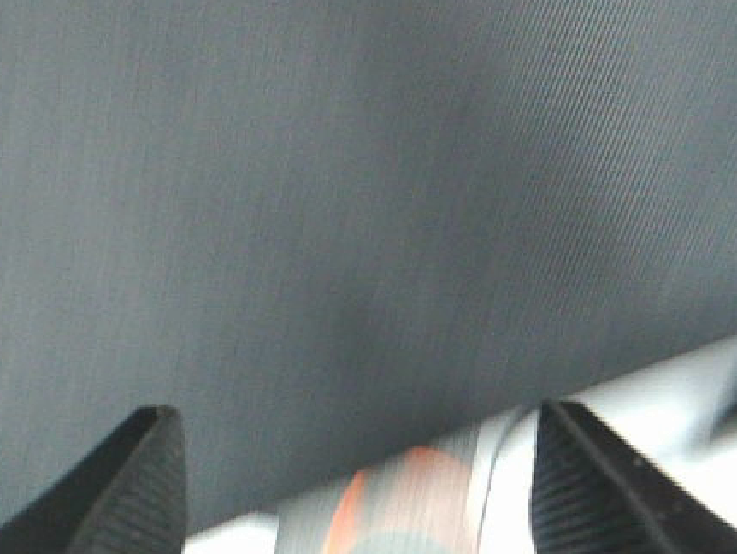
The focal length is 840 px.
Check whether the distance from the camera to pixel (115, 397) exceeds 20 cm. Yes
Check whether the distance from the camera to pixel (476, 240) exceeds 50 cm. No
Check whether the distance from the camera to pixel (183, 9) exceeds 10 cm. Yes
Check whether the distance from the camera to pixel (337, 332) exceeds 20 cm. Yes
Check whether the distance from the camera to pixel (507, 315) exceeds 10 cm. Yes
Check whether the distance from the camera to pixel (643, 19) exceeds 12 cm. Yes
